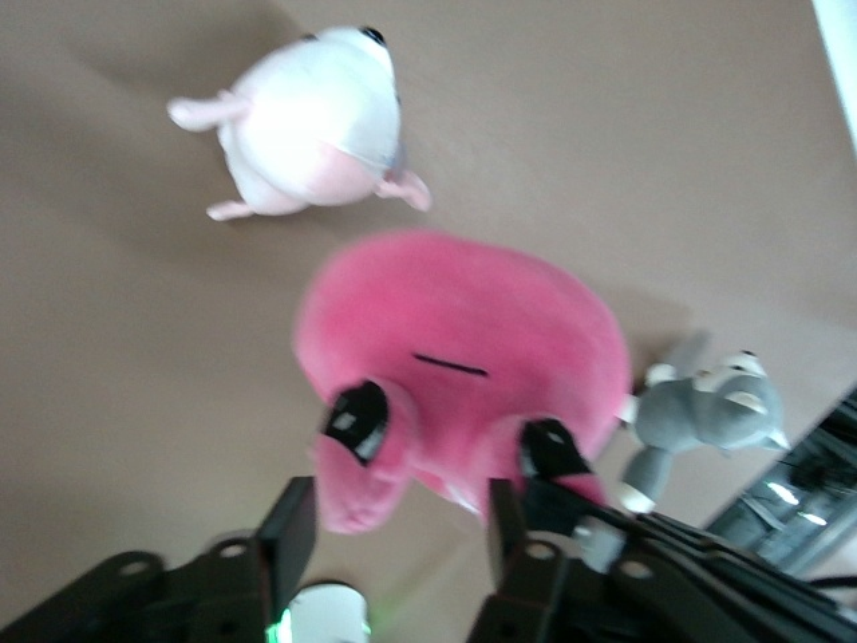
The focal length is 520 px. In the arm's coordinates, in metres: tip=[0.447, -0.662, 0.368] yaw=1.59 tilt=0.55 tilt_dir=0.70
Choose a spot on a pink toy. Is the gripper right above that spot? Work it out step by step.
Pink toy: at (447, 347)
Going straight down, the gripper lands at: (371, 455)
Offset right in the image ≈ 0.046 m
Offset up in the image ≈ 0.014 m
Image right, in the arm's axes = (cos(yaw), sin(yaw)) = (cos(1.59), sin(1.59)) = (-0.019, 1.000)
Image up, in the arm's axes = (-sin(yaw), cos(yaw)) = (-1.000, -0.019)
Move = offset right · image right + offset up · image up = 0.046 · (-0.019, 1.000) + 0.014 · (-1.000, -0.019) = (-0.015, 0.046) m
New position = tip + move = (0.447, -0.662) + (-0.015, 0.046) = (0.432, -0.616) m
Distance to move = √((-0.015)² + 0.046²) = 0.048 m
Lined up (within 0.02 m)? 0.048 ≥ 0.02, so no
